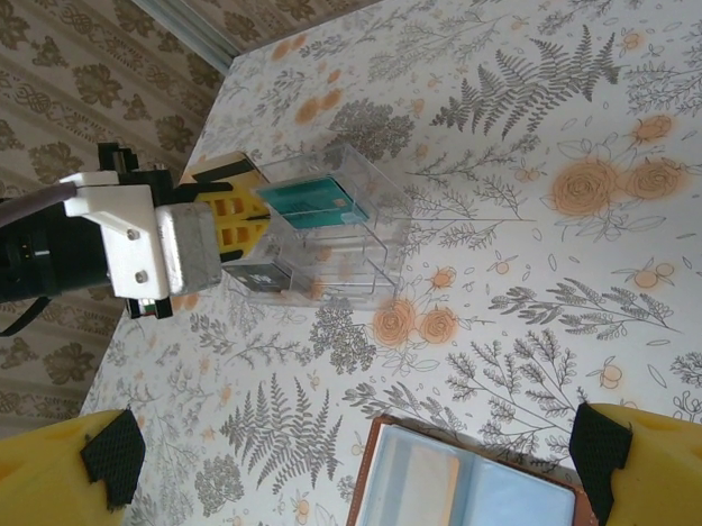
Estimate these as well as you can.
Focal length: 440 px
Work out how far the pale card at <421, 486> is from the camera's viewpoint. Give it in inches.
11.3

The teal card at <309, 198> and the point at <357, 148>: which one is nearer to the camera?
teal card at <309, 198>

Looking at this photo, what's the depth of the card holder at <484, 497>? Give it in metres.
0.263

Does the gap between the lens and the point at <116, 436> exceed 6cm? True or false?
true

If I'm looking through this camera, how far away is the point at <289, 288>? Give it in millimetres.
436

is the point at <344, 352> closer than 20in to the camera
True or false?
true

